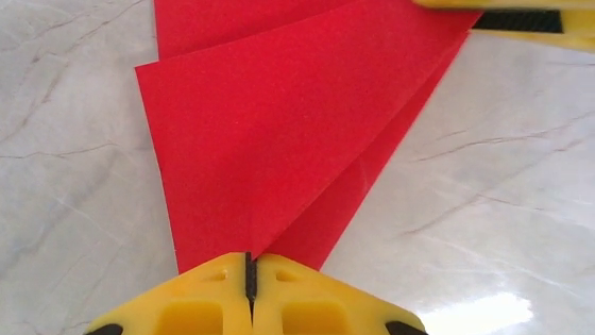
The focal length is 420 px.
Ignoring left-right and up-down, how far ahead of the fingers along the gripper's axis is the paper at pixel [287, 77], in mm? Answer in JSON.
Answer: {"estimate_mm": 36}
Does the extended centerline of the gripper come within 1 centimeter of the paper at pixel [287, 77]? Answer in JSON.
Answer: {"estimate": false}
